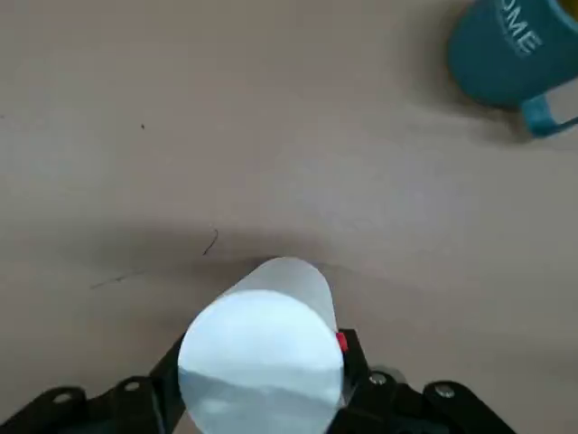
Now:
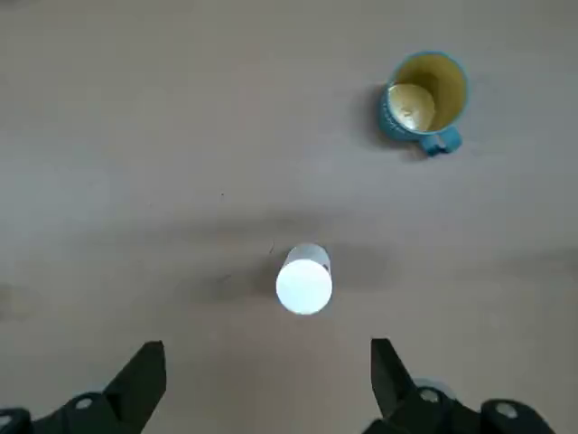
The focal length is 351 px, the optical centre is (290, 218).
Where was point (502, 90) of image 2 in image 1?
out of view
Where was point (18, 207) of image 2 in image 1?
out of view
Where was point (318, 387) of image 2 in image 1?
out of view
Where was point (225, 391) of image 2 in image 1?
out of view
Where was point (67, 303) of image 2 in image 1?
out of view
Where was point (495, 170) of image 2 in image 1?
out of view
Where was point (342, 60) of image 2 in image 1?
out of view
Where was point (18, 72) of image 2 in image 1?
out of view
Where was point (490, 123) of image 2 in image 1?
out of view
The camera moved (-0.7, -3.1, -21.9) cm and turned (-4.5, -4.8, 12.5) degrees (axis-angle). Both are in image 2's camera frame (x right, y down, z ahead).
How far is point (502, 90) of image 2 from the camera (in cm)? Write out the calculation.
Same point in image 1: out of view, so can't triangulate
Depth ~ 42.6 cm
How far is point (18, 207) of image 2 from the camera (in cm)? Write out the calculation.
Same point in image 1: out of view, so can't triangulate
Depth ~ 50.0 cm
